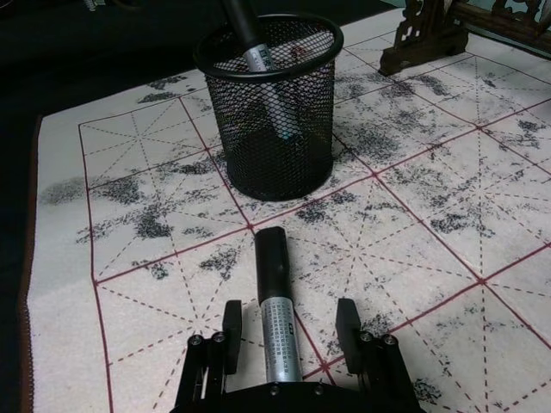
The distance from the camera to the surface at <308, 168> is 23.1cm.
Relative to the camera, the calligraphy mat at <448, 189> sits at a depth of 23.4cm.
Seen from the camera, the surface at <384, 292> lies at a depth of 18.9cm.
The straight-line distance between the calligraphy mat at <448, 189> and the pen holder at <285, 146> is 11.9cm.
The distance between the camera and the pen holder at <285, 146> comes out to 21.2cm.
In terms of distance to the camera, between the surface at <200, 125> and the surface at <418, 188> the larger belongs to the surface at <200, 125>.
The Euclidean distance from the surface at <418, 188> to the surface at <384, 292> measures 8.8cm.
